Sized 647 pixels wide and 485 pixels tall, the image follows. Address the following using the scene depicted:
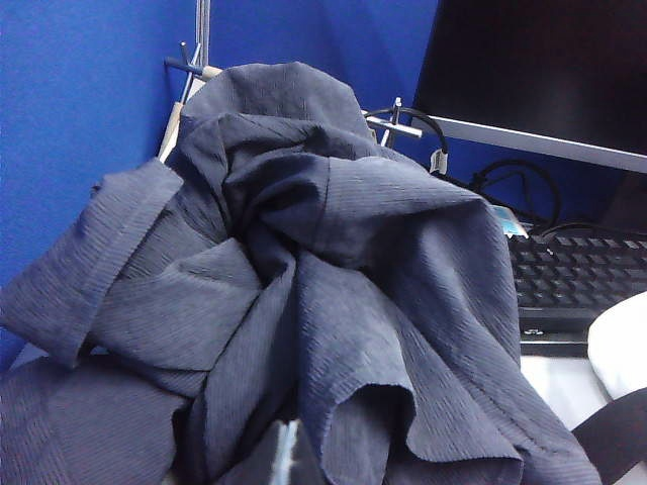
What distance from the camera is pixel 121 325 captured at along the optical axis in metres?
0.184

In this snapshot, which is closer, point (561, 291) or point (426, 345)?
point (426, 345)

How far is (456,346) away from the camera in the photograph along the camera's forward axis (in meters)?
0.215

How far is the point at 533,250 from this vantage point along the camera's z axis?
457 millimetres

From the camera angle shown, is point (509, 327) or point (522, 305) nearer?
point (509, 327)

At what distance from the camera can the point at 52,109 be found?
25.9cm

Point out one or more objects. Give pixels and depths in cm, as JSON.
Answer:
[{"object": "gray clothes", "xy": [302, 273], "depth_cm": 22.3}]

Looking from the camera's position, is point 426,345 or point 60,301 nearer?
point 60,301

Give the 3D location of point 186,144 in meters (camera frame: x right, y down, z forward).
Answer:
(-0.082, -0.055, 0.258)

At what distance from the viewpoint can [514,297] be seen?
0.225 m

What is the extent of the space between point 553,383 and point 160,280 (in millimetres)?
312

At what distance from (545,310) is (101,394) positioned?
0.331 metres

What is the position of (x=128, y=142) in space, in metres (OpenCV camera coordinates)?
(-0.164, -0.082, 0.373)

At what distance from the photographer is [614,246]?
48.2 centimetres

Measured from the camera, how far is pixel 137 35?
360mm

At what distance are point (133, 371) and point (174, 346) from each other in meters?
0.024

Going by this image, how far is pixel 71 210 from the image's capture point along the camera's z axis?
298 millimetres

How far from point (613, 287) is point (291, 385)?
355 mm
